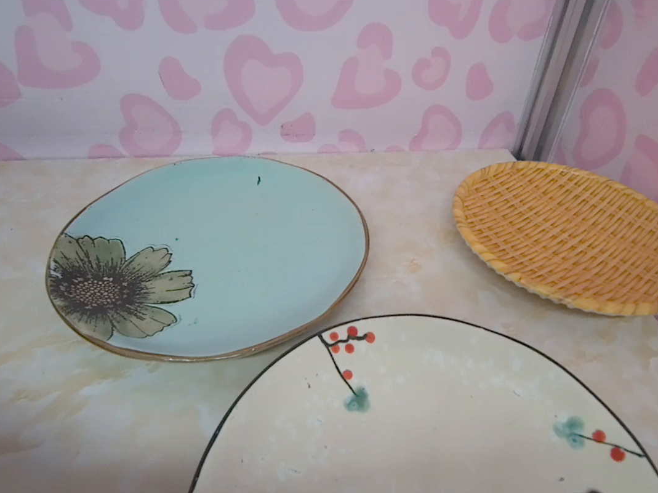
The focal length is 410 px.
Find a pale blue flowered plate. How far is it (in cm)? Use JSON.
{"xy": [223, 258], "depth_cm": 28.8}
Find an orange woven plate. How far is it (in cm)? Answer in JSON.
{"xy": [580, 239], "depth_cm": 31.7}
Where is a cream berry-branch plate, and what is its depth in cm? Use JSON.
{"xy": [414, 474], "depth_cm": 18.6}
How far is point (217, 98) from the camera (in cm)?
40.4
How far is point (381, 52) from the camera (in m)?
0.40
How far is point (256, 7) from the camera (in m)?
0.36
